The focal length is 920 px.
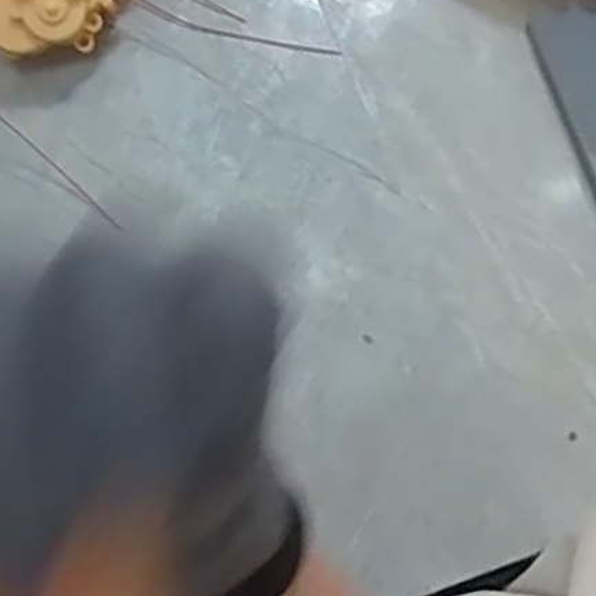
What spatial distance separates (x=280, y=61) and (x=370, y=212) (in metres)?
0.082

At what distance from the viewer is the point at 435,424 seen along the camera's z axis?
0.390m

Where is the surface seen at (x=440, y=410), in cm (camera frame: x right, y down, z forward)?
(5.8, 4.6, 39.1)

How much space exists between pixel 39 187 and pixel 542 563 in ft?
0.850

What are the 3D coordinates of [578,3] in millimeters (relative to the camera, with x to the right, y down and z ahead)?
(127, -134, 415)

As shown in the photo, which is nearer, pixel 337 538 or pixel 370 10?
pixel 337 538

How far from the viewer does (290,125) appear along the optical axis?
409mm

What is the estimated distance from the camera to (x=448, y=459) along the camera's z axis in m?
0.389

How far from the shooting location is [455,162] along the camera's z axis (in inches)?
16.09

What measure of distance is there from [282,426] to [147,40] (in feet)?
0.607

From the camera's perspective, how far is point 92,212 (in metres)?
0.397

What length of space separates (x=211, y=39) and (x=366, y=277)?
13.2 centimetres

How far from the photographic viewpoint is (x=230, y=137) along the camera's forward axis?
407 mm

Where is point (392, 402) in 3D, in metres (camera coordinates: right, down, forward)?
(0.039, 0.043, 0.390)

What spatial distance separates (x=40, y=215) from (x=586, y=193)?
0.239 m

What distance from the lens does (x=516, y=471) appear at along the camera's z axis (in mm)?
391

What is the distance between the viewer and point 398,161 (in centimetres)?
40.8

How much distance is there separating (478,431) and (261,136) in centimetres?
15.6

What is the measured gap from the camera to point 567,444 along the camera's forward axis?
0.393 m
